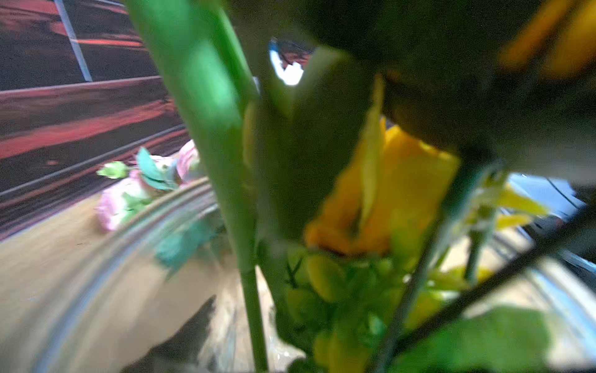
What is the Euclidean distance between the spot at pixel (x=74, y=70) and the spot at pixel (x=65, y=54)? (Unit: cm) Reply in plain English.
Answer: I get 1.9cm.
How far from the camera would you say the spot at pixel (x=92, y=202) is? (Unit: cm) Reply in plain English.
Answer: Roughly 32.9cm from the viewpoint.
Between the spot at pixel (x=65, y=54) and the spot at pixel (x=131, y=122), which is further from where the shot was taken? Reply in plain English.
Answer: The spot at pixel (x=131, y=122) sits farther back.
What distance is the spot at pixel (x=206, y=305) from the camera at? (Unit: cm) Reply in plain English.
Answer: It's about 21.5cm away.
